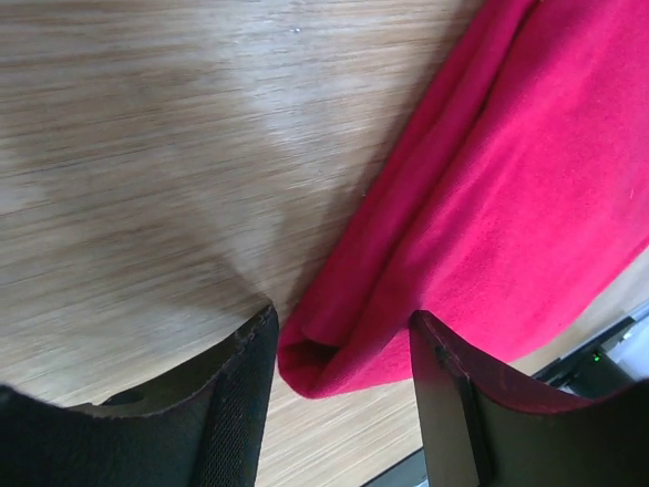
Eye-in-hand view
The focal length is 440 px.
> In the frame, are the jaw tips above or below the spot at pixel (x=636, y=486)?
Above.
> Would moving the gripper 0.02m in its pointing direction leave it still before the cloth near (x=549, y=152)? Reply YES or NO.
YES.
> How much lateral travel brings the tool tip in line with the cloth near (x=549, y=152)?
7.0cm right.
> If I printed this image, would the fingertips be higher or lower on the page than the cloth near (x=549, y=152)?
Lower.
